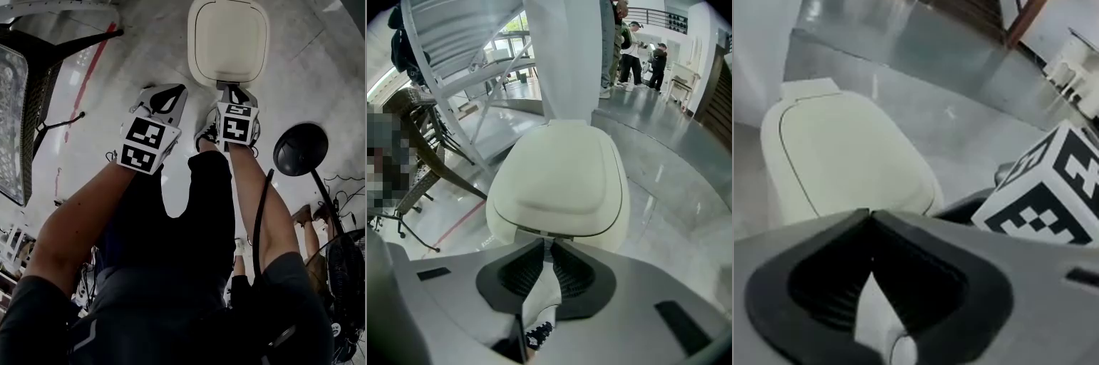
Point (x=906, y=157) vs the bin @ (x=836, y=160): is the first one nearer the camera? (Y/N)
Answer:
N.
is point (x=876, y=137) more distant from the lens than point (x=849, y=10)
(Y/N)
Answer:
N.
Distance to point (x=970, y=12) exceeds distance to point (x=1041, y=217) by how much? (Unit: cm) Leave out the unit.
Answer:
212.1
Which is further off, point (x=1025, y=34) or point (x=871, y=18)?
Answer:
point (x=1025, y=34)
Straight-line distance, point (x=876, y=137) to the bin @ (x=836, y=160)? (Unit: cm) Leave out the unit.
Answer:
8.1
